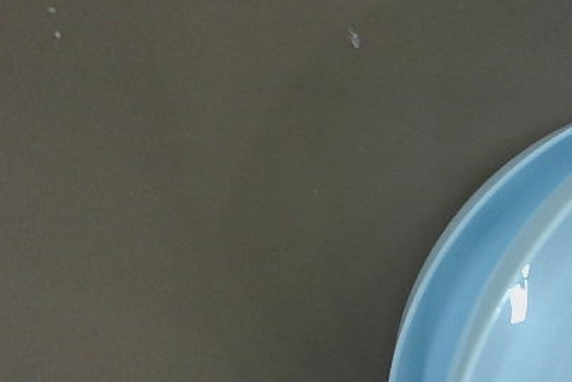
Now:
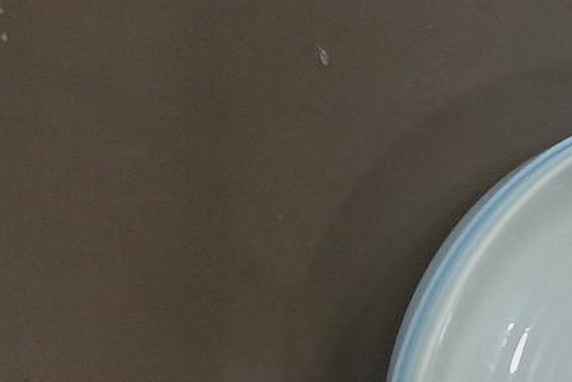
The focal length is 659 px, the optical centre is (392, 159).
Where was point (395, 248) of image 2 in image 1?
[425, 219]
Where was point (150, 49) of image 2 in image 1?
[190, 40]
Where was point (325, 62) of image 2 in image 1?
[356, 45]
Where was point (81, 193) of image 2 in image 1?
[134, 174]
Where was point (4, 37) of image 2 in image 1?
[57, 34]
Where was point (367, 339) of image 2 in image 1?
[398, 301]
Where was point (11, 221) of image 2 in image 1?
[75, 199]
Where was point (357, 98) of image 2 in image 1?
[388, 79]
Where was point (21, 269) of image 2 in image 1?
[86, 240]
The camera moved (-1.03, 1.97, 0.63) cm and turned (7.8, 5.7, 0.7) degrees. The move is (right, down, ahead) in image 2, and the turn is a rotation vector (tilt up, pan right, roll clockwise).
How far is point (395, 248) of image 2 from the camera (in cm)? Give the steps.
In image 1: (425, 219)
Lens distortion: small
With the camera's turn undone = (425, 219) rotated by (-7.8, -5.7, -0.7) degrees = (361, 311)
Disparity in y = 311 - 248 = 63 px
Pixels from centre = 311 - 159 = 152 px
Depth = (focal length · move down - pixels from centre · move ahead) / disparity = (659 · 1.97 - 152 · 0.63) / 63 = (1298.23 - 95.76) / 63 = 1202.47 / 63 = 19.1 cm
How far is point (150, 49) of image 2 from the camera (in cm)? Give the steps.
In image 1: (190, 40)
Lens distortion: small
With the camera's turn undone = (190, 40) rotated by (-7.8, -5.7, -0.7) degrees = (118, 131)
Disparity in y = 131 - 49 = 82 px
Pixels from centre = 131 - 159 = -28 px
Depth = (focal length · move down - pixels from centre · move ahead) / disparity = (659 · 1.97 - (-28) · 0.63) / 82 = (1298.23 - (-17.64)) / 82 = 1315.87 / 82 = 16.0 cm
